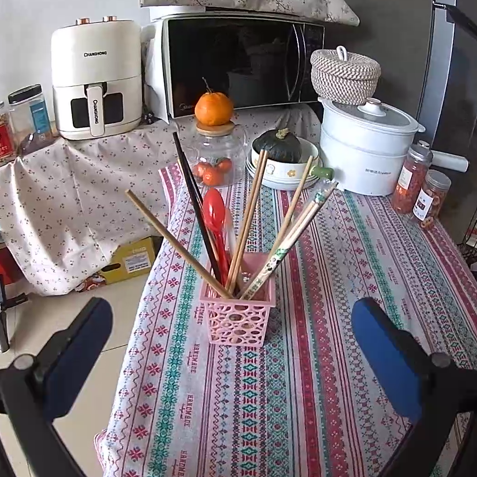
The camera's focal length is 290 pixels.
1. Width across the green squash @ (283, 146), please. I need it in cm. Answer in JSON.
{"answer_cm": 10}
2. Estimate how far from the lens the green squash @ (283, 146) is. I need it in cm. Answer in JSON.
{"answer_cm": 57}
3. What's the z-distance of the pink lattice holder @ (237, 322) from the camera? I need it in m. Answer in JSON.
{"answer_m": 0.30}
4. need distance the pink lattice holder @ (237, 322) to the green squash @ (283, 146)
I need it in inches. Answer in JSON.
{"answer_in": 15}
